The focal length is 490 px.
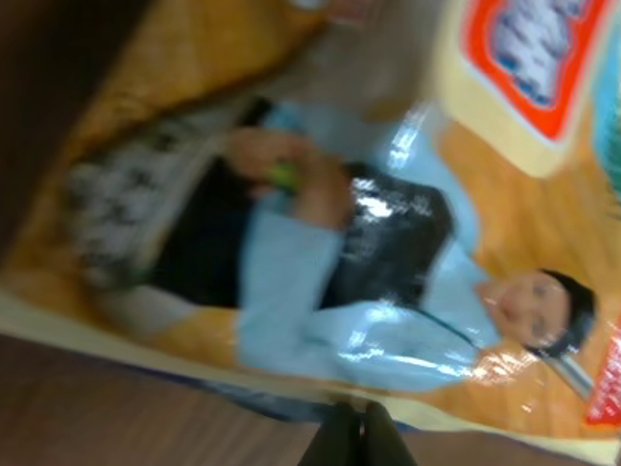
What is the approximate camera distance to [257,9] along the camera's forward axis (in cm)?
7.8

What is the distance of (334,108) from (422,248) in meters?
0.026

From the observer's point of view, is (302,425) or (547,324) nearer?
(547,324)

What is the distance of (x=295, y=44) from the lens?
7.8cm

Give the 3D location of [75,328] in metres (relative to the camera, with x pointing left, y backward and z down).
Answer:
(0.034, -0.075, 0.014)

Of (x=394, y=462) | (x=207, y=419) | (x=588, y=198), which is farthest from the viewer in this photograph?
(x=207, y=419)

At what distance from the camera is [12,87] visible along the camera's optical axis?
0.103 meters

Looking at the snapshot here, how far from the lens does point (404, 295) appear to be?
7.7 centimetres

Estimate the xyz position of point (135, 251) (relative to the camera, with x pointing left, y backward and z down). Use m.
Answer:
(0.025, -0.073, 0.003)

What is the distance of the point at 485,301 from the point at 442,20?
4.6cm

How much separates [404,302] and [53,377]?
92mm

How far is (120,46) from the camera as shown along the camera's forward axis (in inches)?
4.03

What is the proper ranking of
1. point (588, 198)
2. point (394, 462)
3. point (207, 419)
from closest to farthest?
1. point (394, 462)
2. point (588, 198)
3. point (207, 419)

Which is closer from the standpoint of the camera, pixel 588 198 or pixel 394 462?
pixel 394 462

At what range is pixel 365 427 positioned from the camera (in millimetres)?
82

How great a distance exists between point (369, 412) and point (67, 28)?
9.2cm

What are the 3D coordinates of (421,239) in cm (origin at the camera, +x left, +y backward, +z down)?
(-1.8, -7.7, 0.1)

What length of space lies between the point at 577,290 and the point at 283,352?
0.057 metres

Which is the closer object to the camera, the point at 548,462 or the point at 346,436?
the point at 346,436

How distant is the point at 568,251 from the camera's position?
3.50 inches

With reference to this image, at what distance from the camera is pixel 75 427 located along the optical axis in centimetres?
12.7

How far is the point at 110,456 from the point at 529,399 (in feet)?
0.346

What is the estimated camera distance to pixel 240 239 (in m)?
0.073
